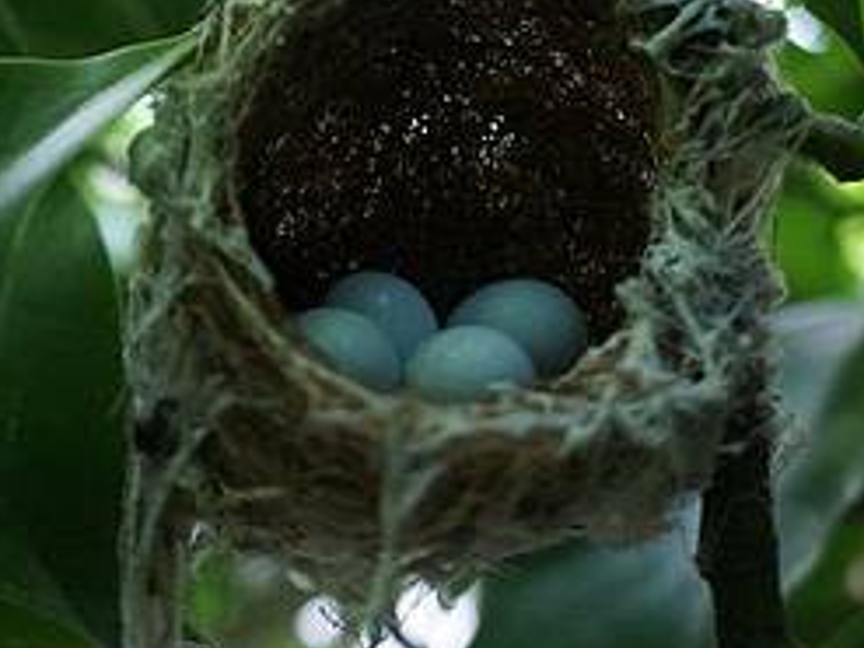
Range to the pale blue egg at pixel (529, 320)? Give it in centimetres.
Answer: 53.4 centimetres, roughly.
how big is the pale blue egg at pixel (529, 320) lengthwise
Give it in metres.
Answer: I'd say 0.018 metres.
